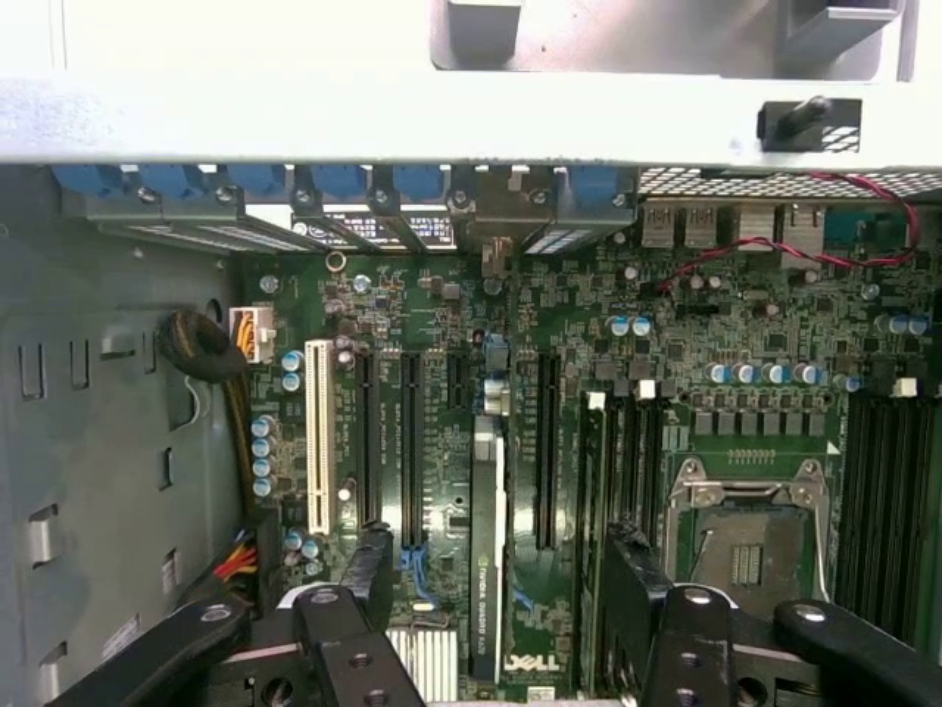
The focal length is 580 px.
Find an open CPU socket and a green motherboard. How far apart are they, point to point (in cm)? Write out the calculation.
Open CPU socket: at (742, 553), depth ~ 27.0 cm
Green motherboard: at (440, 340), depth ~ 26.2 cm
Gap across the image ~ 17.2 cm
Depth gap = 27.0 - 26.2 = 0.8 cm
Total distance = sqrt(gap across the image**2 + depth gap**2) = sqrt(17.2**2 + 0.8**2) = 17.2 cm
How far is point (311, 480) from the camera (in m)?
0.254
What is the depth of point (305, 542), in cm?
26.4
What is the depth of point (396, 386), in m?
0.263
